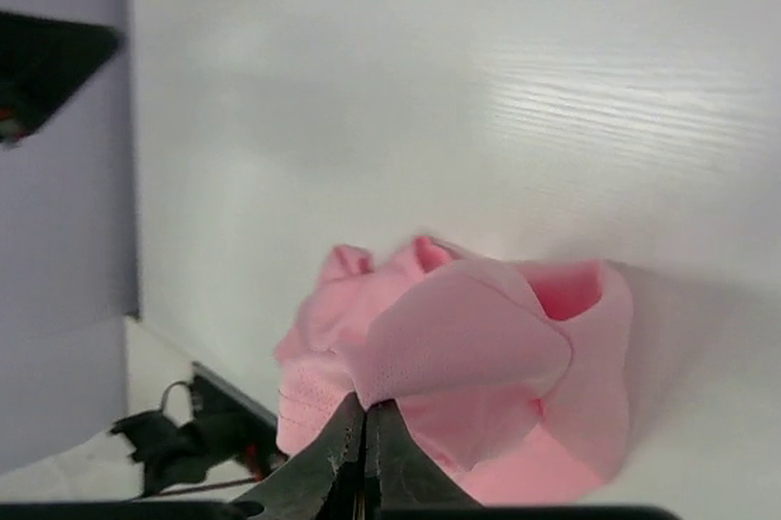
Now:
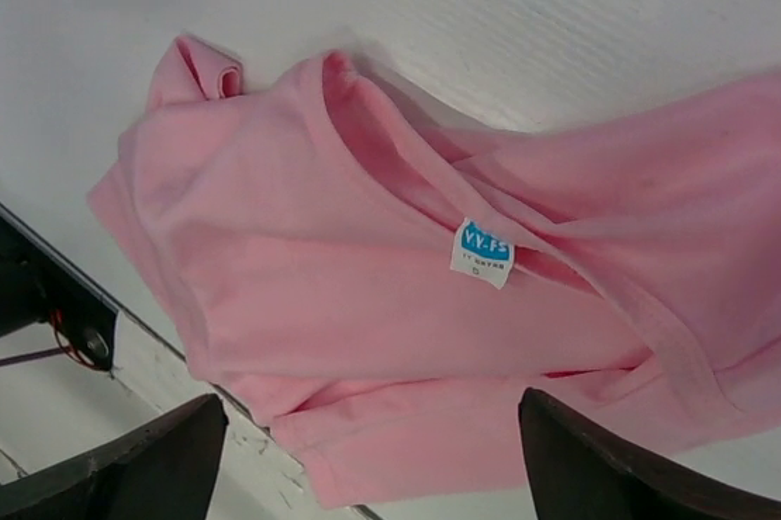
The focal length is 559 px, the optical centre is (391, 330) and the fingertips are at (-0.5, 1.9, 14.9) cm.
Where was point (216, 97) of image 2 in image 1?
[355, 273]
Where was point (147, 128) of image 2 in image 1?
[316, 297]
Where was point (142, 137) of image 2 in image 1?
[313, 302]
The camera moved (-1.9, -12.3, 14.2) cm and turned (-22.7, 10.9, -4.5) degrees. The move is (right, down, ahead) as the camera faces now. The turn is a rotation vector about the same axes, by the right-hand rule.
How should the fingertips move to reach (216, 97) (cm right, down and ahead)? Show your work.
Same point in image 1: (355, 273)
Lens distortion: small
Corrected for the turn = (355, 273) rotated by (22.7, -10.9, 4.5) degrees = (247, 11)
Parallax in y = 11 - 97 = -86 px
Pixels from centre = 11 - 330 = -319 px
Depth = (focal length × move down - pixels from centre × move ahead) / parallax = (559 × (-12.3) - (-319) × 14.2) / (-86) = (-6875.7 - (-4529.8)) / (-86) = -2345.9 / (-86) = 27.3 cm
Right of the camera ≈ -8.7 cm
Down from the camera ≈ -11.5 cm
From the fingertips = (right, down, depth) - fingertips = (-8.7, -11.5, 27.3) - (-0.5, 1.9, 14.9) = (-8.2, -13.4, 12.4) cm
Between the fingers? no
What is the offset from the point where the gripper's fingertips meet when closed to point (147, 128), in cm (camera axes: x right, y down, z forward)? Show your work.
Same point in image 1: (316, 297)
Lens distortion: small
Corrected for the turn = (316, 297) rotated by (22.7, -10.9, 4.5) degrees = (199, 36)
Parallax in y = 36 - 128 = -92 px
Pixels from centre = 36 - 330 = -294 px
Depth = (focal length × move down - pixels from centre × move ahead) / parallax = (559 × (-12.3) - (-294) × 14.2) / (-92) = (-6875.7 - (-4174.8)) / (-92) = -2700.9 / (-92) = 29.4 cm
Right of the camera ≈ -13.0 cm
Down from the camera ≈ -10.8 cm
From the fingertips = (right, down, depth) - fingertips = (-13.0, -10.8, 29.4) - (-0.5, 1.9, 14.9) = (-12.5, -12.7, 14.5) cm
Between the fingers? no
